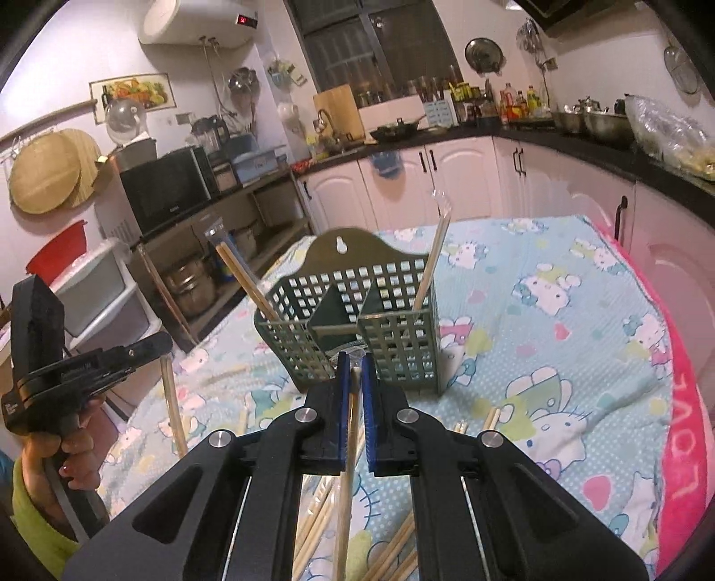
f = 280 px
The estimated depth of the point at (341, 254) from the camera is 0.281 m.
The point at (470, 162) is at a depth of 1.342 m.
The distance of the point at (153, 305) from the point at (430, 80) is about 2.254 m.
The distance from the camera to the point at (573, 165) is 0.492 m.
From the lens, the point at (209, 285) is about 0.973 m away.
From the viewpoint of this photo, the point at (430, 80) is 1.537 m away.
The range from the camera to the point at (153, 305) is 0.949 m.
